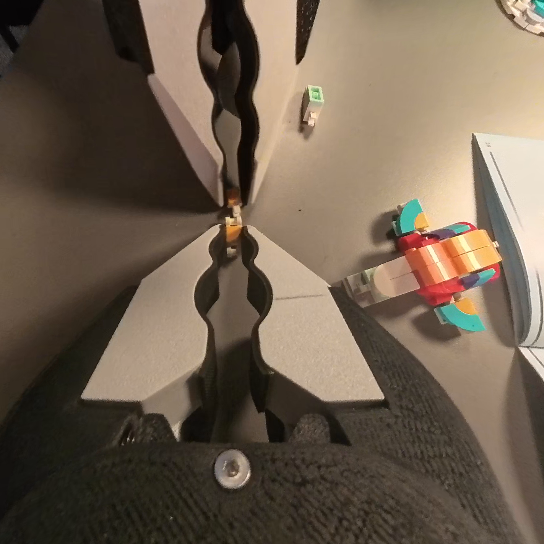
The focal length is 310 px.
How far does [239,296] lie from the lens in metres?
0.148

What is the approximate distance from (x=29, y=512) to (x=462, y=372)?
0.173 m

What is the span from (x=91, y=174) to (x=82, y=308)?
0.228 feet

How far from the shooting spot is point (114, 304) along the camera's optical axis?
3.33 inches

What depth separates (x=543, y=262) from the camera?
174 millimetres

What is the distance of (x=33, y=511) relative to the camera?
4.3 cm

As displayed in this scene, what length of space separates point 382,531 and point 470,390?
0.138 metres

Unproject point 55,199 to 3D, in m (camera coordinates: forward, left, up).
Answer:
(0.139, 0.110, 0.037)

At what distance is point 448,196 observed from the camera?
188mm

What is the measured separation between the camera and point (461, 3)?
0.771 ft

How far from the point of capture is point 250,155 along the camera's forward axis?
0.138 metres

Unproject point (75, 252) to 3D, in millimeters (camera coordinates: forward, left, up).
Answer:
(136, 95, 10)

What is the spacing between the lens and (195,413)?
5.19 inches

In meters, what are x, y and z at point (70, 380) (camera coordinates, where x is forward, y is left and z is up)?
(0.064, 0.045, -0.024)

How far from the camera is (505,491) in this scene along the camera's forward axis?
15.3cm
